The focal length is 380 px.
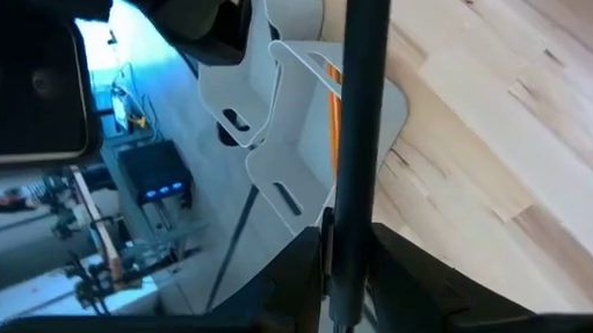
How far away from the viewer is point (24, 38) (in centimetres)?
10.4

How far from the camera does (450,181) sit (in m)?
0.343

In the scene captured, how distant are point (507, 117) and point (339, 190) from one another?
9.81 inches

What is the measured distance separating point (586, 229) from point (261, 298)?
29.5 cm

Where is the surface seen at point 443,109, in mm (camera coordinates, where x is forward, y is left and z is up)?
(328, -130, 50)

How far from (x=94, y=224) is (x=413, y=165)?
3.157 metres

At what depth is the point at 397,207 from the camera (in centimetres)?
40.6

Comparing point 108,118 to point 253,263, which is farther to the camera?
point 108,118

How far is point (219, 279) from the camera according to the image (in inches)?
141.90

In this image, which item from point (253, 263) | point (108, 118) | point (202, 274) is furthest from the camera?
point (108, 118)

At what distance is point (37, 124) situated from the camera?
10.6 cm

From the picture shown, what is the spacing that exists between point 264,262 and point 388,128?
246.8 centimetres

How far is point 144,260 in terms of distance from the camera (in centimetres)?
340.4

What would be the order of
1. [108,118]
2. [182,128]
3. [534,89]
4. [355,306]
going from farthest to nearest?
[108,118] → [182,128] → [534,89] → [355,306]

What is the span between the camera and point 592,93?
238 millimetres

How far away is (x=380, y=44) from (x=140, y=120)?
417.0 cm

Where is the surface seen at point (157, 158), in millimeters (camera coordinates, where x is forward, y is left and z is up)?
(3302, 1207, 69)

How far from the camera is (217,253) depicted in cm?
341.3

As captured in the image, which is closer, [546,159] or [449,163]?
[546,159]

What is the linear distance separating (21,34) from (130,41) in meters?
3.851

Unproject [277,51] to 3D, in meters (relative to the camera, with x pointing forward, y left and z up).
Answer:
(0.376, 0.018, 0.114)

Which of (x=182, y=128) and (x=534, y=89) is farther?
(x=182, y=128)

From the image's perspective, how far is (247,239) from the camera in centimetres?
279.8
